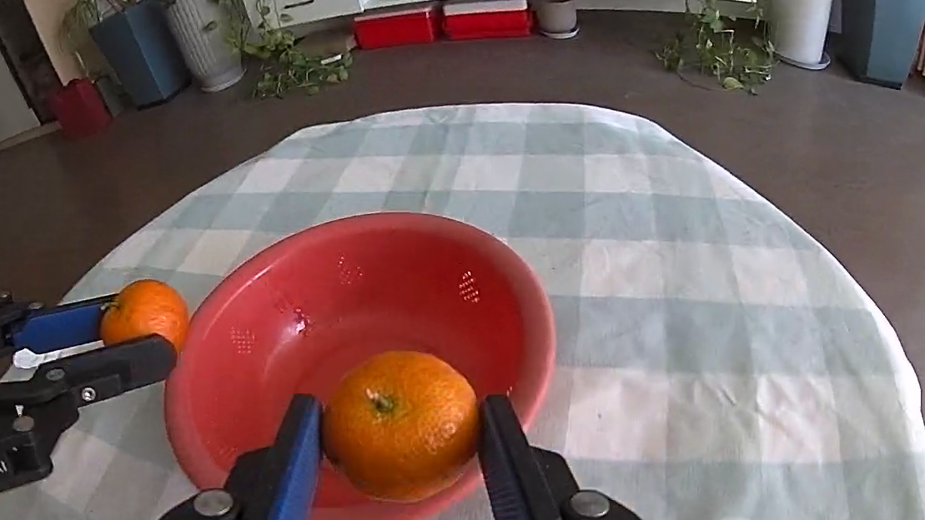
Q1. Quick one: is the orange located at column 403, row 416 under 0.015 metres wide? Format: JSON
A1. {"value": false}

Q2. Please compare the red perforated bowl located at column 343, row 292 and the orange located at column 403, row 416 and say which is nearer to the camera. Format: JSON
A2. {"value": "orange"}

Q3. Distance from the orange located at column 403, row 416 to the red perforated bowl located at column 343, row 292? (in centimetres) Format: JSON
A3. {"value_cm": 21.4}

